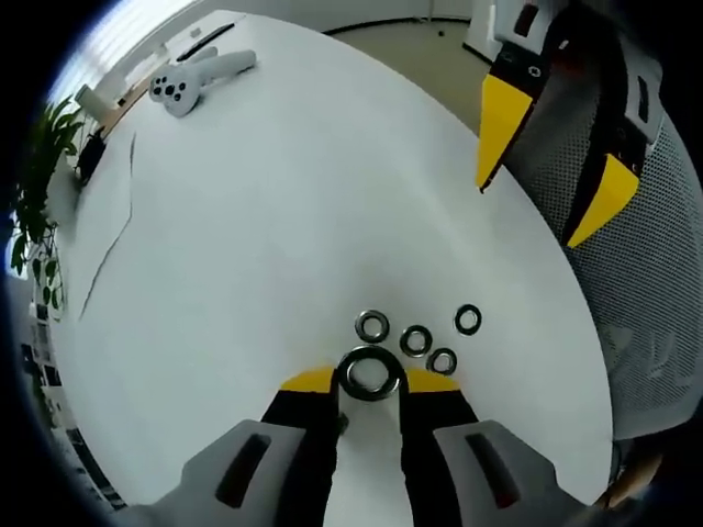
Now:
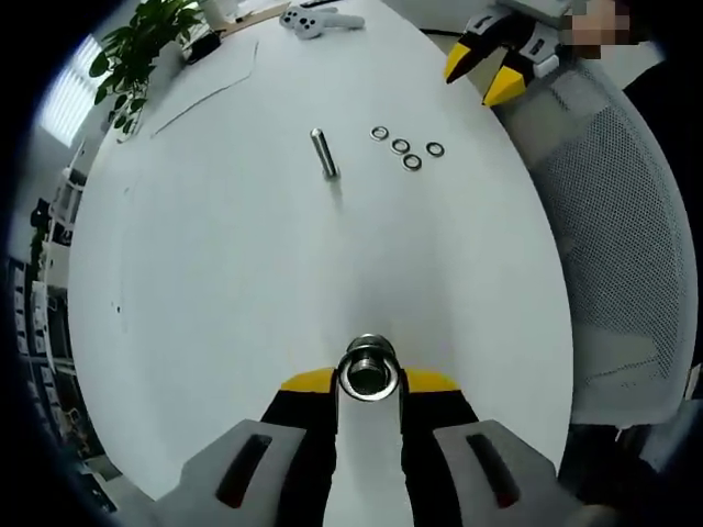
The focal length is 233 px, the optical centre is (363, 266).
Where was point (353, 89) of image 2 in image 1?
[279, 218]
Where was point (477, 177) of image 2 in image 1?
[525, 330]
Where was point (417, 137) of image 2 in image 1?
[434, 305]
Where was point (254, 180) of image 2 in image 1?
hidden
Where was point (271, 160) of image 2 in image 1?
[233, 405]
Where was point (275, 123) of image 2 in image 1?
[196, 331]
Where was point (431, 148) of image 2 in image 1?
[460, 319]
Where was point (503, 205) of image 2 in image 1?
[555, 347]
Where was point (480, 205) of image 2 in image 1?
[532, 369]
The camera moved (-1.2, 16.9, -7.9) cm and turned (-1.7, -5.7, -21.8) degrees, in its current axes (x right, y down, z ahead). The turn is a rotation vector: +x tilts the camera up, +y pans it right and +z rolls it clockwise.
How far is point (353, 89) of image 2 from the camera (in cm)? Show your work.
Match in image 1: (279, 218)
Lens distortion: too large to triangulate
Depth by eye ≈ 22.8 cm
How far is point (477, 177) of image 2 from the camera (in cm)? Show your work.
Match in image 1: (525, 330)
Lens distortion: too large to triangulate
Depth by eye ≈ 19.7 cm
